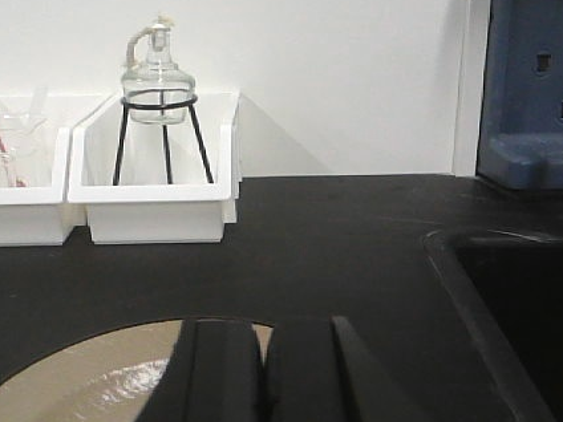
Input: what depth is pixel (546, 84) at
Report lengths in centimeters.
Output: It's roughly 77.9 cm from the lens.
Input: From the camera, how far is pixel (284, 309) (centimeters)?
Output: Looks like 52.9 cm.
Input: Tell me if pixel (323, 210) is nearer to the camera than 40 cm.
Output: No.
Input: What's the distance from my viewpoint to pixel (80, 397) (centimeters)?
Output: I'd say 36.2 cm.
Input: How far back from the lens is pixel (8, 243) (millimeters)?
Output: Maybe 648 mm.
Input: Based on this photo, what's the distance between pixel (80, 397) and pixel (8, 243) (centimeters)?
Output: roughly 33.6 cm
